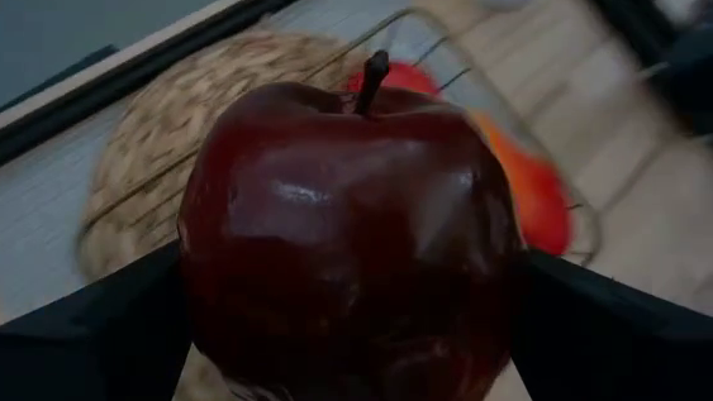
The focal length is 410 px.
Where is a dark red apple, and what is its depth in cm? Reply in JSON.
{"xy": [345, 235], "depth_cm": 6.9}
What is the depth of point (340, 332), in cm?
7.2
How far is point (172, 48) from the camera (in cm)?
37.7
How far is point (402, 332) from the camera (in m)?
0.073
